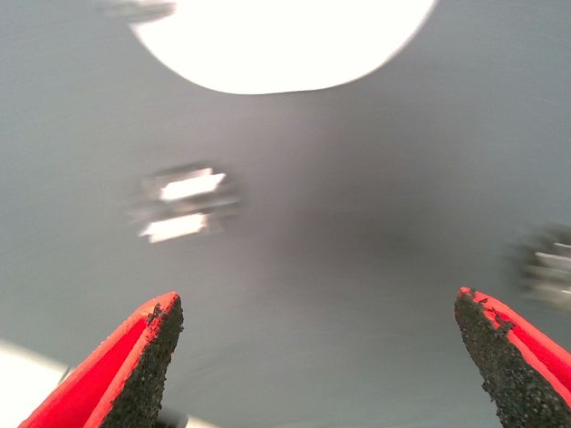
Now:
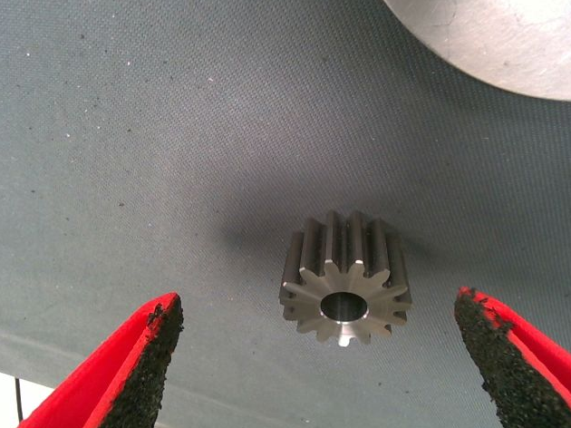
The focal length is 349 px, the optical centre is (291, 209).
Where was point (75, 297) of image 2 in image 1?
[16, 239]
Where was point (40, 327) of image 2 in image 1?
out of view
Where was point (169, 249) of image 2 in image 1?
[83, 192]
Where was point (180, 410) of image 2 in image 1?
hidden
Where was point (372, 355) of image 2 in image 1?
[222, 276]
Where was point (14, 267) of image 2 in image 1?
out of view
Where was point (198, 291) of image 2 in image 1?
[101, 225]
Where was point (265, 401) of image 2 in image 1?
hidden
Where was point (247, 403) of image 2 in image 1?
hidden
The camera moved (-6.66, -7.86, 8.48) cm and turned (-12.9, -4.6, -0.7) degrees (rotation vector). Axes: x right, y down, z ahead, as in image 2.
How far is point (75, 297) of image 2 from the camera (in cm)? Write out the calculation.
Match in image 1: (16, 239)
Lens distortion: small
Without the rotation = (16, 239) rotated by (12.9, 4.6, 0.7) degrees = (57, 157)
Parallax in y = 157 - 297 = -140 px
Pixels from centre = 157 - 209 = -52 px
Depth = (focal length * move down - pixels from centre * move ahead) / parallax = (349 * (-7.86) - (-52) * 8.48) / (-140) = (-2743.14 - (-440.96)) / (-140) = -2302.18 / (-140) = 16.4 cm
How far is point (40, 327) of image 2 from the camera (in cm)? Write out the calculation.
Match in image 1: out of view, so can't triangulate
Depth by eye: about 18.3 cm
